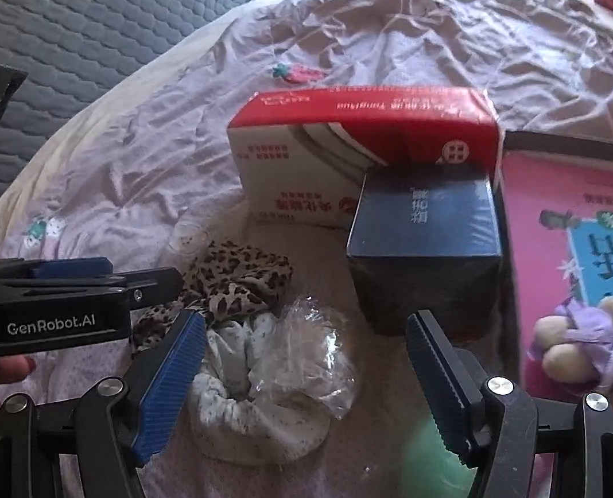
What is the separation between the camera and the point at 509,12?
517 mm

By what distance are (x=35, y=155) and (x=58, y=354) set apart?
42.5 cm

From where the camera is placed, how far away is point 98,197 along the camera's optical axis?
33.9 centimetres

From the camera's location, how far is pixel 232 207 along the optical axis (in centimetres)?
28.6

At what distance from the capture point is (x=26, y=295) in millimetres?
94

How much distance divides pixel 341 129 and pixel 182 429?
0.197 metres

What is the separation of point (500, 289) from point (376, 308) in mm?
73

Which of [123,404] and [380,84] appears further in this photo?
[380,84]

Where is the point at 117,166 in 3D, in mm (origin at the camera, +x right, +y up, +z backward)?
(-216, 90, -356)

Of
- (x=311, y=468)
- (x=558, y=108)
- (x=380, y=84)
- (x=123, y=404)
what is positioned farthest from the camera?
(x=380, y=84)

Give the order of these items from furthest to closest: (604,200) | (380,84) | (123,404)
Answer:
(380,84)
(604,200)
(123,404)

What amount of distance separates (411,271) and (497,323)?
2.83 inches

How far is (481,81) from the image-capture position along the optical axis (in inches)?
14.15

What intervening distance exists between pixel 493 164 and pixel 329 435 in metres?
0.176

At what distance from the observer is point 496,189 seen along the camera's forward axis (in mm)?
199

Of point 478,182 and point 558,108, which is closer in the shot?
point 478,182

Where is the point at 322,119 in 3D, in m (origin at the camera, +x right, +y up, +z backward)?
(0.010, 0.079, -0.208)

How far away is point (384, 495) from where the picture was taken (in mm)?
133

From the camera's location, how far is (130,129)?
409 millimetres

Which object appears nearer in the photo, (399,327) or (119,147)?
(399,327)

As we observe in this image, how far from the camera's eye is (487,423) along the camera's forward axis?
0.223 ft

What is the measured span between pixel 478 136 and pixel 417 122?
0.122 feet

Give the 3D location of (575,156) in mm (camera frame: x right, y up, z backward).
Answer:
(228, 73, -229)
